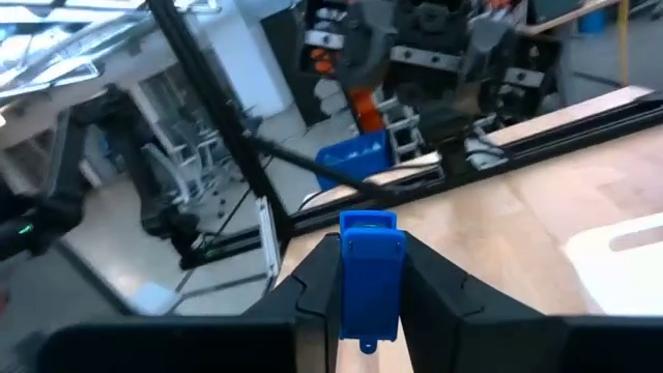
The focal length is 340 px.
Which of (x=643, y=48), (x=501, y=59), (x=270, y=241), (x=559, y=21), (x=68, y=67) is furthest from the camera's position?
(x=68, y=67)

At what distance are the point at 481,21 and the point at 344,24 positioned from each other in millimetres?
91

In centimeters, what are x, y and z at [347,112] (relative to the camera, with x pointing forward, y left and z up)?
(278.2, -13.2, 63.1)

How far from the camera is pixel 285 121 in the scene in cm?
483.1

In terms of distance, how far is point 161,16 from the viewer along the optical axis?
20.74 inches

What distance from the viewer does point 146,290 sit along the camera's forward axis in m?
1.076

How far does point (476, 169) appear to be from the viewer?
0.604m

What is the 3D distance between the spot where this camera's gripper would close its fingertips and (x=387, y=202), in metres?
0.549

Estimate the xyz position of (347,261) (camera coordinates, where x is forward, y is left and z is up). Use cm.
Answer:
(8.6, -0.4, -1.9)

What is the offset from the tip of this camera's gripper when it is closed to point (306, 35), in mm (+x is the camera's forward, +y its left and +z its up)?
(140, 29, 132)

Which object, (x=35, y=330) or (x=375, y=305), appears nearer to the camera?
(x=375, y=305)

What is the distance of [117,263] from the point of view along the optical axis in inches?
124.46

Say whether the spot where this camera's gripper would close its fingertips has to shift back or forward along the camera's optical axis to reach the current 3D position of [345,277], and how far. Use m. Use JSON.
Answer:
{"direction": "back", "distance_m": 0.022}

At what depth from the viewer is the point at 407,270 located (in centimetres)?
8.5

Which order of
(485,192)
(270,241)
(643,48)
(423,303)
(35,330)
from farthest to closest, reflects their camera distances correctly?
(643,48) → (35,330) → (270,241) → (485,192) → (423,303)

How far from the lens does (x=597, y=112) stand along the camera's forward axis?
61.9cm

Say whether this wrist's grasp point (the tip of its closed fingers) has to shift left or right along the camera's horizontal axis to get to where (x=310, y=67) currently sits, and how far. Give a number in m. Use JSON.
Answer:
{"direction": "left", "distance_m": 0.027}

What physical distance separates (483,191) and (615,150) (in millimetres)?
205

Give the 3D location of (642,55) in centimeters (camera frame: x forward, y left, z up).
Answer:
(276.4, -257.9, 110.4)

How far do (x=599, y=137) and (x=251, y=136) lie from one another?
1.950 ft

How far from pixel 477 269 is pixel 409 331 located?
0.389 metres

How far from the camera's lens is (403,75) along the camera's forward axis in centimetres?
25.1

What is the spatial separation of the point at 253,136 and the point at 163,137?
3.760 metres

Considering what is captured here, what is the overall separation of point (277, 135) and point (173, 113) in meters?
1.309

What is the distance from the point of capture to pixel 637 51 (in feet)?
9.426

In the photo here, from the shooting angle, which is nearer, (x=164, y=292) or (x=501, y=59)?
(x=501, y=59)

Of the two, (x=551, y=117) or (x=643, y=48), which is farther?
(x=643, y=48)
